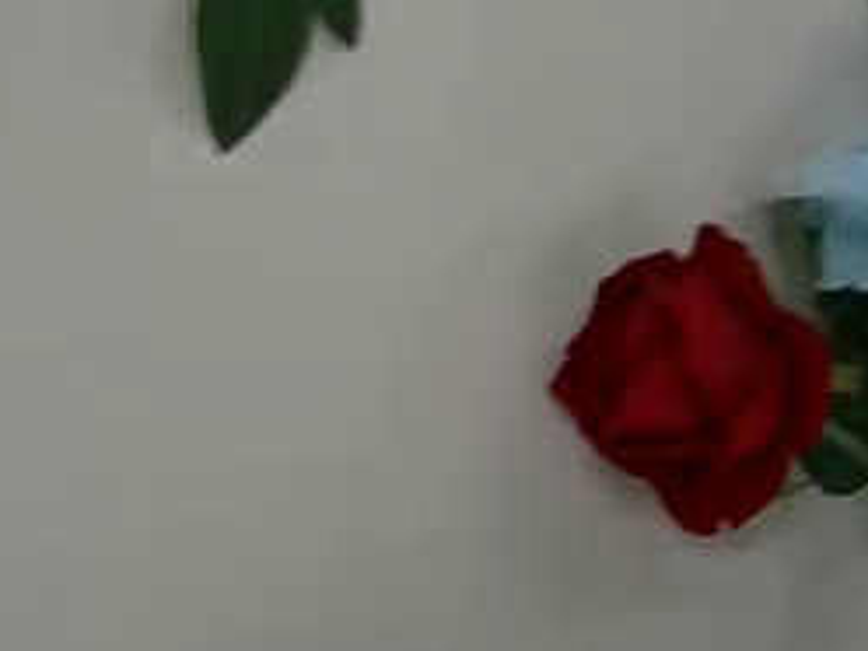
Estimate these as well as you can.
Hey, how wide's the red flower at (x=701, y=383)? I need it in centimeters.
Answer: ~8.1 cm
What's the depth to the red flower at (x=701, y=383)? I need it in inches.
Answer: ~16.3 in
